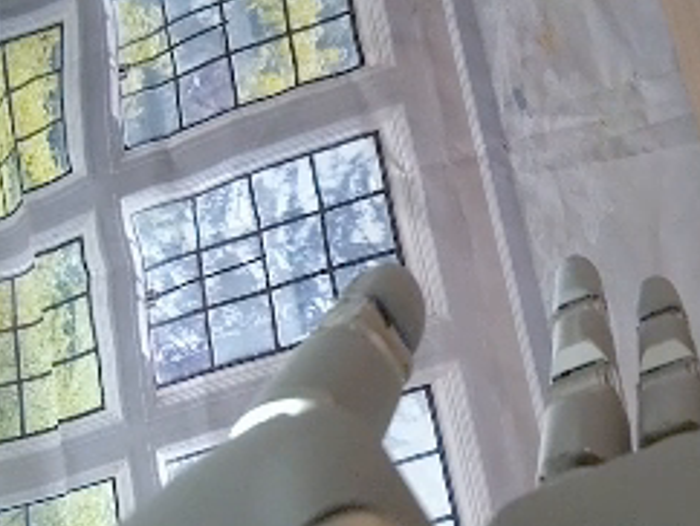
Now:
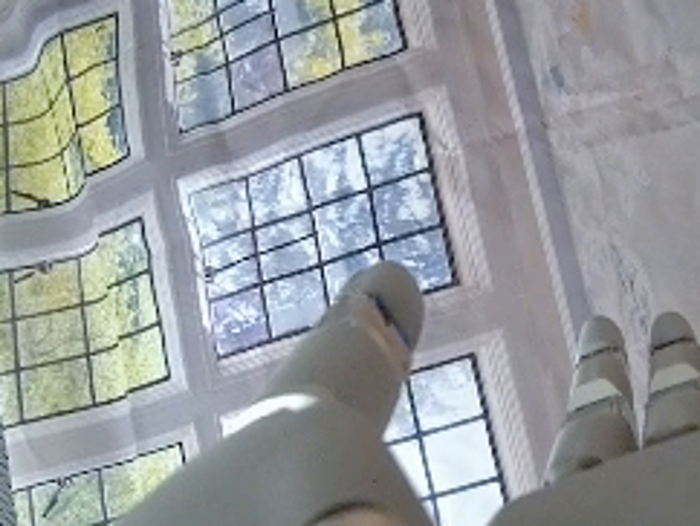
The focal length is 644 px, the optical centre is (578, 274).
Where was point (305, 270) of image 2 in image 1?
[251, 295]
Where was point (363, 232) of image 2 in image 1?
[313, 256]
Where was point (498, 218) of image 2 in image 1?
[458, 243]
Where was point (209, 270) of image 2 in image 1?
[151, 293]
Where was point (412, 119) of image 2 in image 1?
[367, 139]
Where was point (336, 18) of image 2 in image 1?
[292, 33]
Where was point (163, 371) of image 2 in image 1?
[98, 400]
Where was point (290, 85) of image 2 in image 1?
[241, 101]
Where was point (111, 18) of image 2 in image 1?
[56, 28]
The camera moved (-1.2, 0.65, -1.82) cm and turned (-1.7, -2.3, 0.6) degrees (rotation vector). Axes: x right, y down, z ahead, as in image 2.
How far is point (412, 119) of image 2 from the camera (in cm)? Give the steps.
Match in image 1: (367, 139)
Lens distortion: small, but non-square pixels can throw off triangulation
Depth by eye ≈ 64.9 cm
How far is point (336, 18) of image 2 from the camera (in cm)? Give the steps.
Match in image 1: (292, 33)
Lens distortion: small, but non-square pixels can throw off triangulation
Depth by eye ≈ 67.4 cm
